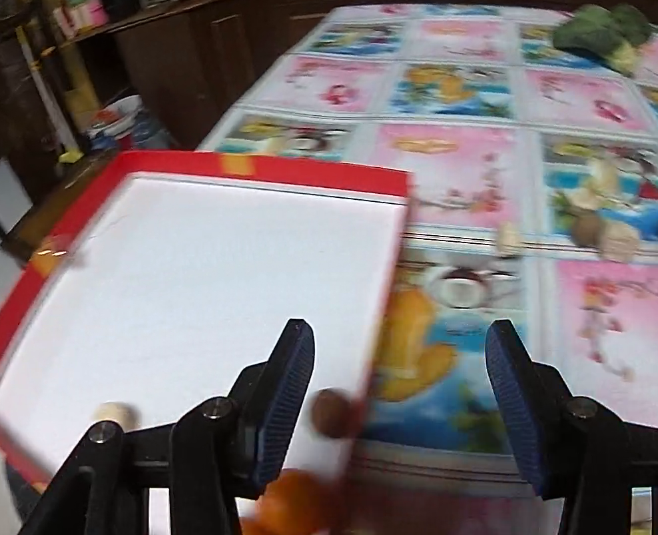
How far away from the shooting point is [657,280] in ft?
0.659

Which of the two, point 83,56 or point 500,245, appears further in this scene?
point 83,56

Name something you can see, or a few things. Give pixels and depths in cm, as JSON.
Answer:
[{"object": "brown round fruit", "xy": [333, 412], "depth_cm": 17.9}]

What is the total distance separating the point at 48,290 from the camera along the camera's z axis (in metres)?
0.273

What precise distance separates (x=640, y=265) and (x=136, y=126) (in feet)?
5.793

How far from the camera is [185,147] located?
171.7 centimetres

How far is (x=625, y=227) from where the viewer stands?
8.11 inches

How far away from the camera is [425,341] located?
217 mm

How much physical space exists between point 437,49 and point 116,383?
0.514 meters

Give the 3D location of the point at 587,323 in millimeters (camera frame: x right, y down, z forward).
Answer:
(144, 36, 198)

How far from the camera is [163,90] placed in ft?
4.948

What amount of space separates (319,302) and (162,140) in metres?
1.582

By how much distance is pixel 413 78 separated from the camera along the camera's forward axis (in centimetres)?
42.3

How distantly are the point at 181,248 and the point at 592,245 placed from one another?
0.283 metres

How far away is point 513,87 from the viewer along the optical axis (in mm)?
379

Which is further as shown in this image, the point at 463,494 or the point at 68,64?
the point at 68,64

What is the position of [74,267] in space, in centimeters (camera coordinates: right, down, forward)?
(-20.8, 0.6, 28.7)

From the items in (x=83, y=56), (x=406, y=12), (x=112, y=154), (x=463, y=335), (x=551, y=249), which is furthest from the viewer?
(x=83, y=56)
